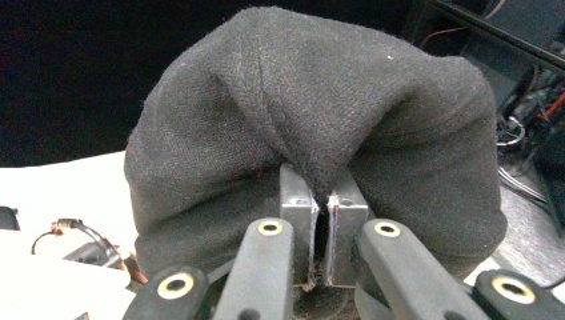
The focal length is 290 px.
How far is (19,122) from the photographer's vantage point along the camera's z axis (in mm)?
981

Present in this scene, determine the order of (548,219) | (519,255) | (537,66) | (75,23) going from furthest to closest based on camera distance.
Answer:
(548,219) > (519,255) > (537,66) > (75,23)

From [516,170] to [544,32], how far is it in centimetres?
89.7

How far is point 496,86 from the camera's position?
48.42 inches

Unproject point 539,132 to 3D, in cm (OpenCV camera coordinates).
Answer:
(135.7, -14.3, 151.7)

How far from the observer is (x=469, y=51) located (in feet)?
4.310

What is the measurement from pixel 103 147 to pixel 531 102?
201.1 centimetres

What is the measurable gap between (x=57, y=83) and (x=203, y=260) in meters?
1.139

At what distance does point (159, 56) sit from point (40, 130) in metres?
0.500

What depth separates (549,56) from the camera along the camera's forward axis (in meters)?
1.012

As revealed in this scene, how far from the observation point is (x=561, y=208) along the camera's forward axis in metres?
1.480

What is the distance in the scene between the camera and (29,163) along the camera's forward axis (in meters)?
1.095

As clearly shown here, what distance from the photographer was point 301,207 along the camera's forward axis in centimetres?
7.6

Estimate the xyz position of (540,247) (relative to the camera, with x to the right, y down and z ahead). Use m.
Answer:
(1.199, 0.406, 1.336)

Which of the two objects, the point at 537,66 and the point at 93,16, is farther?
the point at 537,66

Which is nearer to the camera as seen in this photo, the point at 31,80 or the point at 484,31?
the point at 31,80

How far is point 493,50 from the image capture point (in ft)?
3.973
